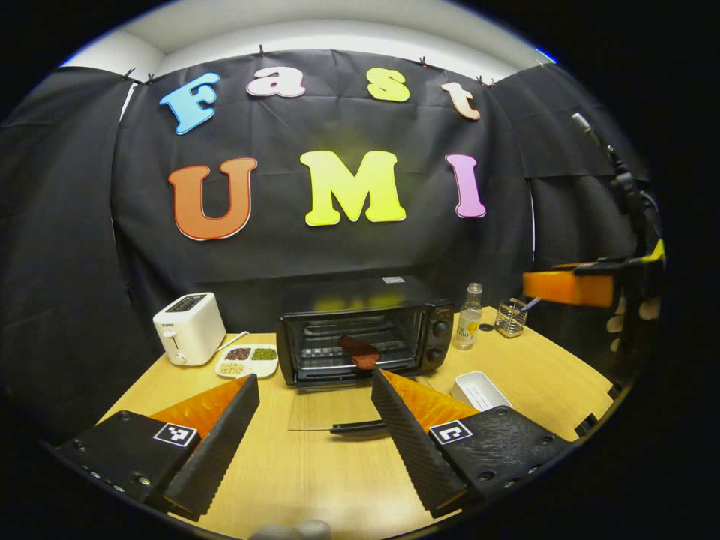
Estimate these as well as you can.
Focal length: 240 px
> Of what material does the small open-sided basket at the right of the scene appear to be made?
Metal wire
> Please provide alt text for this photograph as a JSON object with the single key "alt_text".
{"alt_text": "Fisheye view of two gripper fingers facing kitchen items, with colourful letters on a black curtain behind"}
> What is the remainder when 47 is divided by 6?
5
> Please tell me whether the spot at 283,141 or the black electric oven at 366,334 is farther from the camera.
The spot at 283,141.
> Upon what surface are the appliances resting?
A light wooden tabletop
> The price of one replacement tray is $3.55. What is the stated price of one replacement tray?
$3.55
